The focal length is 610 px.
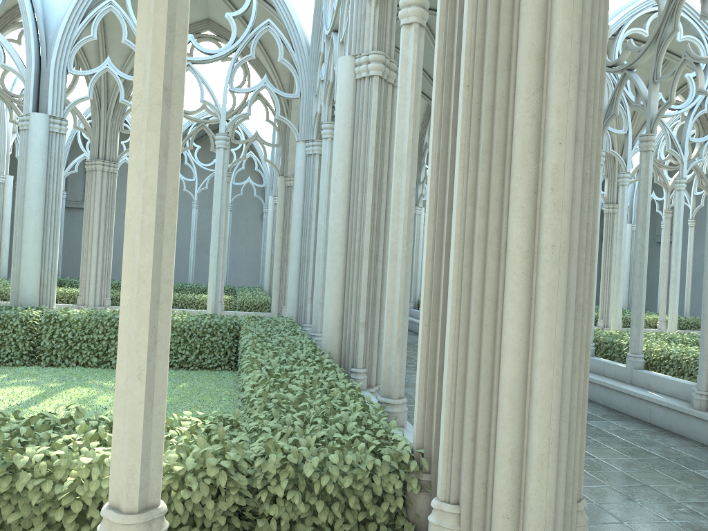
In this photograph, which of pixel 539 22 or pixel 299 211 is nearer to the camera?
pixel 539 22

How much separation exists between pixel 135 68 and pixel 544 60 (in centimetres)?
171

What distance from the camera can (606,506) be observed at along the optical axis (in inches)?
197

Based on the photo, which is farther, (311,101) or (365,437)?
(311,101)

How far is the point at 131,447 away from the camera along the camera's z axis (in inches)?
95.9

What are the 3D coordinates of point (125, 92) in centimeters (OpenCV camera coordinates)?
(-554, -420, 1488)

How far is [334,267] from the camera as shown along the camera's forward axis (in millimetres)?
6462

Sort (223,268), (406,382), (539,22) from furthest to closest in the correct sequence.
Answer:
(223,268)
(406,382)
(539,22)

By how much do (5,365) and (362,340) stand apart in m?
6.15

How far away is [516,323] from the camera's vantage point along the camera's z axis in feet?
8.55

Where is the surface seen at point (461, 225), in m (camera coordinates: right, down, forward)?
(0.48, -0.18, 2.75)

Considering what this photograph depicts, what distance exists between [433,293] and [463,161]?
0.72 metres

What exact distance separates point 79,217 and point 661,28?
24.1m

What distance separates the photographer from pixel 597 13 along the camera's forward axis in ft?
9.10

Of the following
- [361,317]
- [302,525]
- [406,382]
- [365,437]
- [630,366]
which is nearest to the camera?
[302,525]

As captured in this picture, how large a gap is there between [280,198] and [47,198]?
6.28 metres

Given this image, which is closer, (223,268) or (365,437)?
(365,437)

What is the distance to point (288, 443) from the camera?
3330mm

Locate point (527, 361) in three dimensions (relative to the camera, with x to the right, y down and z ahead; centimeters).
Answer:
(74, 41, 261)

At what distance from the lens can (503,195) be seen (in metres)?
2.68

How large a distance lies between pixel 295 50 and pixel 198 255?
17.9 meters

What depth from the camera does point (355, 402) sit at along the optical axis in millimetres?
4339

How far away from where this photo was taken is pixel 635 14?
12254mm
